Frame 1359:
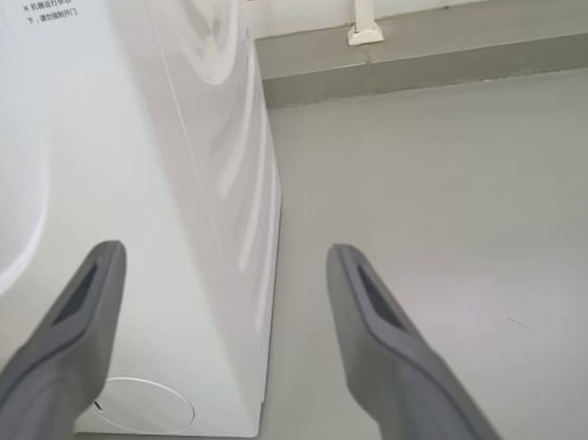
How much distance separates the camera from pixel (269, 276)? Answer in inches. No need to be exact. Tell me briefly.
Roughly 24 inches.
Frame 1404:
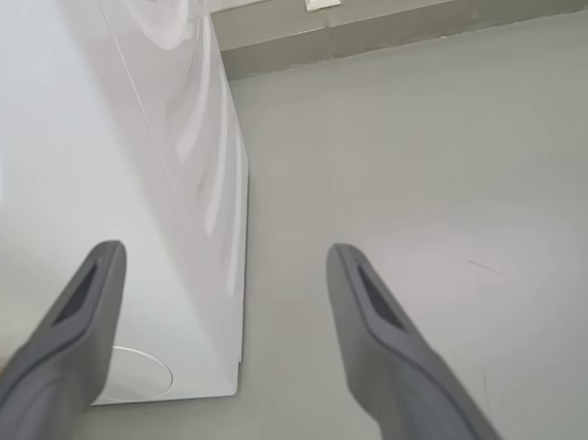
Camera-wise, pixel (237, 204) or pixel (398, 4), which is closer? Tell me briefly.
Pixel (237, 204), by the look of it.
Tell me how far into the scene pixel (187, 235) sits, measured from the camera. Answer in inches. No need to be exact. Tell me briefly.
Somewhere near 16 inches.
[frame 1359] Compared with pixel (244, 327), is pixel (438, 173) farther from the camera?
Yep.
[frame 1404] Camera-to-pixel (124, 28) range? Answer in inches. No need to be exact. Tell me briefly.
I'd say 12 inches.
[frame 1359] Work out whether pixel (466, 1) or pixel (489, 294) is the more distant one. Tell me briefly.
The farther one is pixel (466, 1).
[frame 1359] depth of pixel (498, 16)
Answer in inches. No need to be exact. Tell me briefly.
It's about 40 inches away.
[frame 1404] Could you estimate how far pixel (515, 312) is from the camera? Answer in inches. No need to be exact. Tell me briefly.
Approximately 21 inches.
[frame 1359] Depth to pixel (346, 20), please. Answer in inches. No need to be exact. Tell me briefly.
About 41 inches from the camera.
